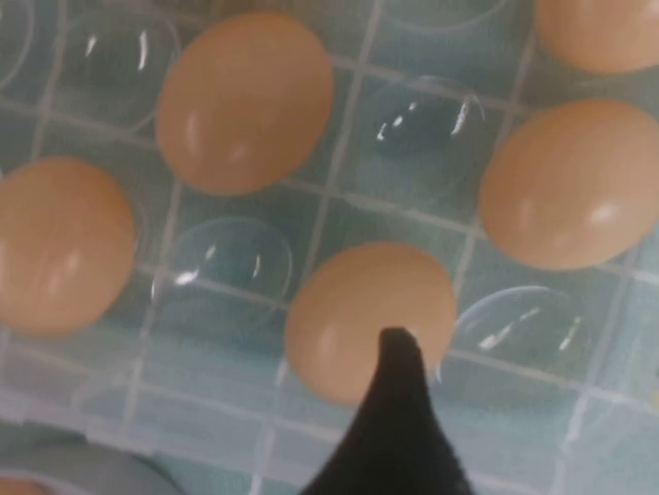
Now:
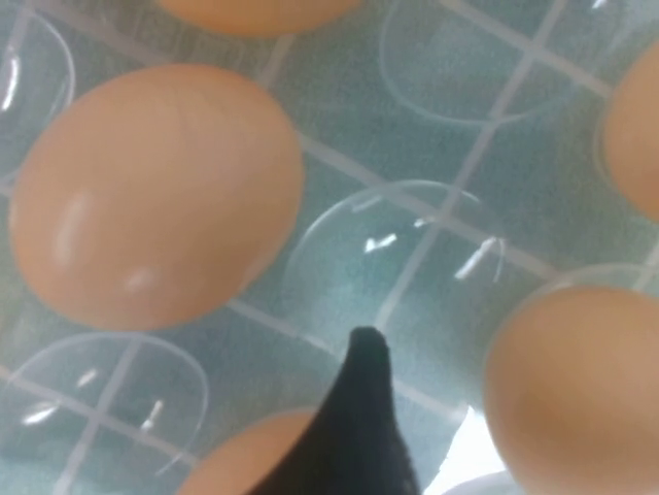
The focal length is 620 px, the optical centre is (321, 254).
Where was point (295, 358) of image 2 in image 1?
[422, 240]
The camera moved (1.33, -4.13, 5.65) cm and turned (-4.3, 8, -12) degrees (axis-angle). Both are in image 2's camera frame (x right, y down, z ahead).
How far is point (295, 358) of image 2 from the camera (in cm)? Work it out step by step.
Same point in image 1: (422, 240)
Lens distortion: small
With the camera's turn undone = (422, 240) rotated by (4.3, -8, 12) degrees = (341, 206)
Disparity in y = 206 - 358 = -152 px
Pixels from centre = 206 - 254 = -48 px
Depth = (focal length · move down - pixels from centre · move ahead) / disparity = (620 · (-4.13) - (-48) · 5.65) / (-152) = (-2560.6 - (-271.2)) / (-152) = -2289.4 / (-152) = 15.1 cm
